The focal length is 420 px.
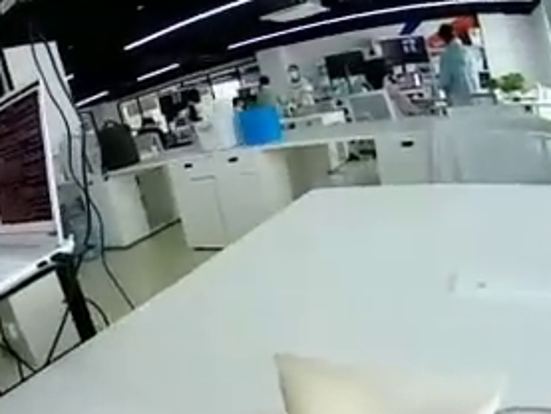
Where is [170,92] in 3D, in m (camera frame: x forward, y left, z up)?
(5.186, 1.271, 1.504)

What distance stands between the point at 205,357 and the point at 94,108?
5.195m

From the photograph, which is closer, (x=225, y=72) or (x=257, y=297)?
(x=257, y=297)

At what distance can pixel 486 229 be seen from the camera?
2.254 feet

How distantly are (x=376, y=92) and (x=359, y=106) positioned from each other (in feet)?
0.693

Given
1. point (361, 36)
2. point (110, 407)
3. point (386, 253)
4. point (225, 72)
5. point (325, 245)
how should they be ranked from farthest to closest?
point (225, 72) → point (361, 36) → point (325, 245) → point (386, 253) → point (110, 407)

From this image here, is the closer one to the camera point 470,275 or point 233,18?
point 470,275

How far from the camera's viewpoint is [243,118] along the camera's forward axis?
9.613ft

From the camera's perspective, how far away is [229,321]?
52.1 cm

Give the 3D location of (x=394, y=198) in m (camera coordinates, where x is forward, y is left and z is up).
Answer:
(0.969, -0.285, 0.029)

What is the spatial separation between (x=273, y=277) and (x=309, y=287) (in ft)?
0.247

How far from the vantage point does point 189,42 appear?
5185 millimetres

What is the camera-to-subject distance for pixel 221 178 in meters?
2.879

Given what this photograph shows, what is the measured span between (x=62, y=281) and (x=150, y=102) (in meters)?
4.820

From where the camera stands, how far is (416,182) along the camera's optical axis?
2.197 metres

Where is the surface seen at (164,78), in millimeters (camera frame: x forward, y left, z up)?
(5262, 1361, 1732)

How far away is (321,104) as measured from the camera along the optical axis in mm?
5158

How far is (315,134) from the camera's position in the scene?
2.881m

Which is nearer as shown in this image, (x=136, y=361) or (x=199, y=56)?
(x=136, y=361)

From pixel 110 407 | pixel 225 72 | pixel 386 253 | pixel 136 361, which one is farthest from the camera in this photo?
pixel 225 72

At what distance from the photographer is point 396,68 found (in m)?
4.661

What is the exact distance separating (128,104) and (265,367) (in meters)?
5.197

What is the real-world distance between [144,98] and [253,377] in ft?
17.099
